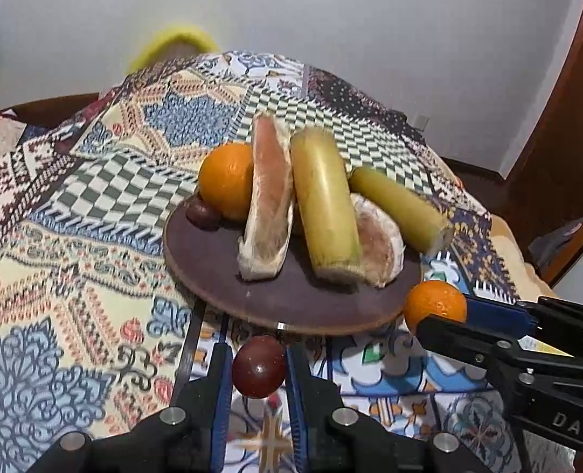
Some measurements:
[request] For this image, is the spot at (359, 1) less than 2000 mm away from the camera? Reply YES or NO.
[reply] YES
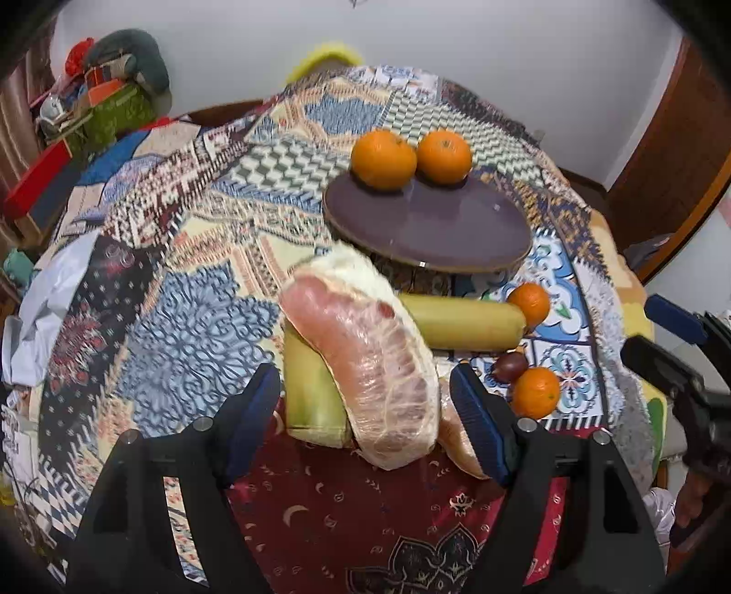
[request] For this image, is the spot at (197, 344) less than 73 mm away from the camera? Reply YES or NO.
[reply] NO
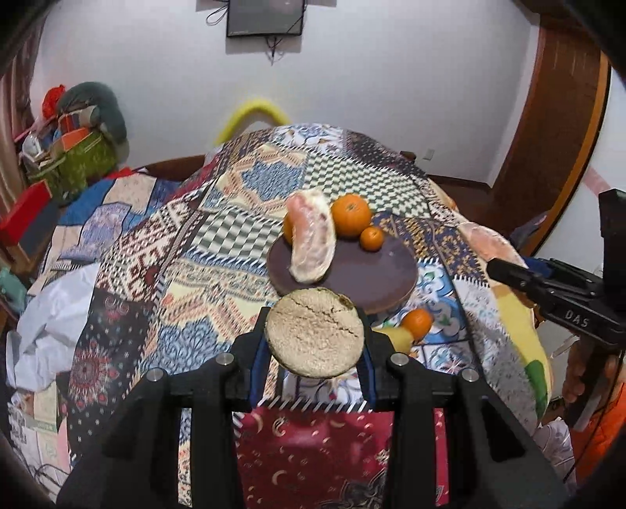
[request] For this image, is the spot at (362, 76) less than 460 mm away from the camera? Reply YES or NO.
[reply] NO
